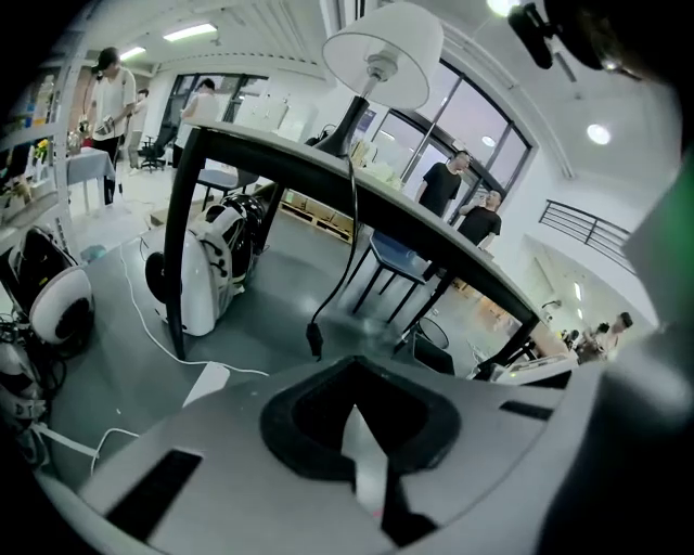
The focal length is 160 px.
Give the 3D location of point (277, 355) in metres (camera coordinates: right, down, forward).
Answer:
(-0.325, 0.359, 0.655)

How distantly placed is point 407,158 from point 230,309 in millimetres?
3842

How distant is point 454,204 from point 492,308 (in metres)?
2.75

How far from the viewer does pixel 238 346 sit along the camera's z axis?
59.1 cm

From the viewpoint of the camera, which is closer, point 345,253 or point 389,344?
point 389,344

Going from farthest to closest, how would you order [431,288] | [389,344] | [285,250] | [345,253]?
[431,288] → [345,253] → [285,250] → [389,344]

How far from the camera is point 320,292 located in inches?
45.11

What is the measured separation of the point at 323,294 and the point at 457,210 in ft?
12.86

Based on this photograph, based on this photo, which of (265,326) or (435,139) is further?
(435,139)

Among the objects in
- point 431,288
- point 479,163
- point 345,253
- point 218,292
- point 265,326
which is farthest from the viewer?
point 479,163

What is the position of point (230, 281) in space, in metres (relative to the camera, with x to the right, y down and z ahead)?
(-0.504, 0.027, 0.603)

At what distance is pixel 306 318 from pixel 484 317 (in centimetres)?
348.9

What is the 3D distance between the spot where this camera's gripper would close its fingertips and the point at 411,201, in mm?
168

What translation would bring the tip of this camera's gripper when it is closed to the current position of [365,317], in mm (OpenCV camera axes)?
(109, 251, 1048)

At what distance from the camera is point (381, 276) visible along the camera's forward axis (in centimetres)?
179.9

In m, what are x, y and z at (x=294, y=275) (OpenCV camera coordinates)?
(-0.399, 0.006, 1.145)

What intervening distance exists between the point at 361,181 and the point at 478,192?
470.0cm

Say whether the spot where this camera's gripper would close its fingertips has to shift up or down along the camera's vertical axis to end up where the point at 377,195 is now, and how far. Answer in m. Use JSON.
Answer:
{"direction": "up", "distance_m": 0.173}

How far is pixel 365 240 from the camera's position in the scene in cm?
249.3

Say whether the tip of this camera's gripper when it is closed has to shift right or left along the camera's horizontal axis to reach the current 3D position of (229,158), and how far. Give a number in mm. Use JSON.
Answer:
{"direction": "left", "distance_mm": 208}

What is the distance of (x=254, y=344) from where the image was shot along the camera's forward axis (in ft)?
2.09

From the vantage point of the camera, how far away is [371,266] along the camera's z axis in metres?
1.94

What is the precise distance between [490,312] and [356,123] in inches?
187.75

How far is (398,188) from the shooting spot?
51.4cm

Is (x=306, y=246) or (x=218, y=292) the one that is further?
(x=306, y=246)

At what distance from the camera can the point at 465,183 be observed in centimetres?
308.8

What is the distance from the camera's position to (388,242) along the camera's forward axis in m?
1.24
